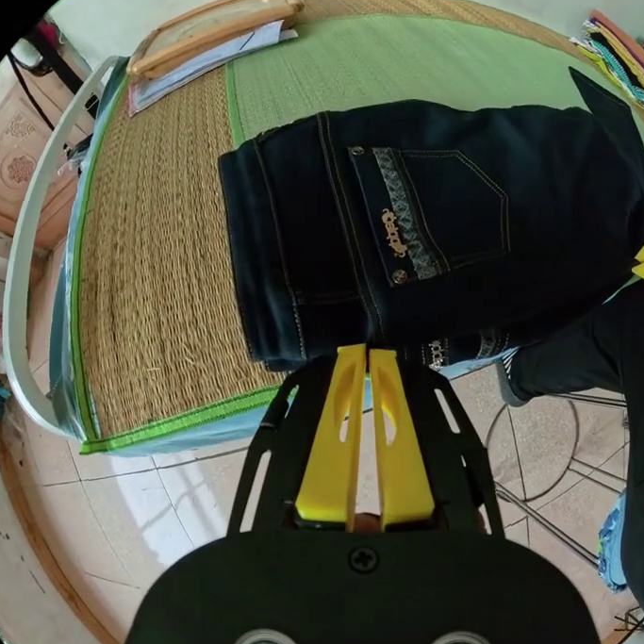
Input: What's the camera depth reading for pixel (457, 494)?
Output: Depth: 53 mm.
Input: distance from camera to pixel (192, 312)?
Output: The camera is 252 mm from pixel (192, 312).
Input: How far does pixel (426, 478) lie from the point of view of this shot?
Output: That's 60 mm.
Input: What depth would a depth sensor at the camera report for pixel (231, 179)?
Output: Close to 219 mm.
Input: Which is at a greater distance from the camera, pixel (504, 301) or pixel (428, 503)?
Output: Farther: pixel (504, 301)
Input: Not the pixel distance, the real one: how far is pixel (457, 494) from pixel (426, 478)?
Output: About 10 mm.
